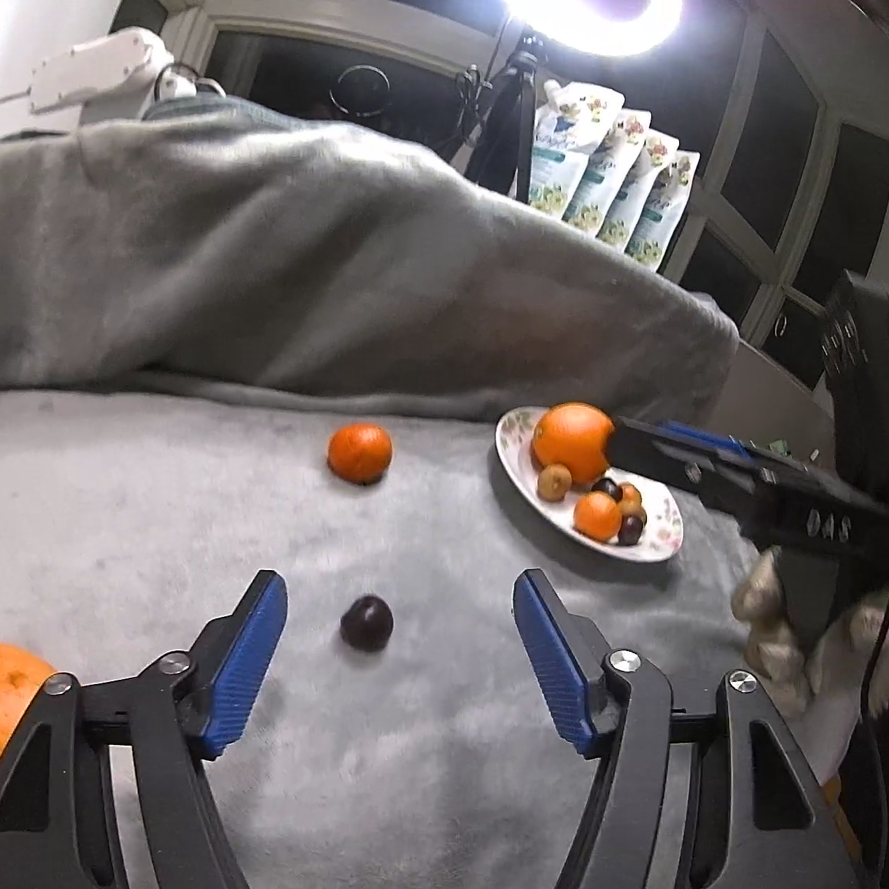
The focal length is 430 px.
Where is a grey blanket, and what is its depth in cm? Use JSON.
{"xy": [130, 504], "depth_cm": 20.3}
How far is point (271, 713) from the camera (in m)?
0.15
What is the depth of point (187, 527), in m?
0.21
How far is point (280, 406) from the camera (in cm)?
32.4
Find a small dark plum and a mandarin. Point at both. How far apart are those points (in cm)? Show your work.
Small dark plum: pixel (366, 622), depth ≈ 18.3 cm
Mandarin: pixel (359, 453), depth ≈ 26.2 cm
Offset in the image plane ≈ 7.8 cm
Depth offset = 26.2 - 18.3 = 7.9 cm
Total distance = sqrt(offset in the image plane^2 + depth offset^2) = sqrt(7.8^2 + 7.9^2) = 11.1 cm
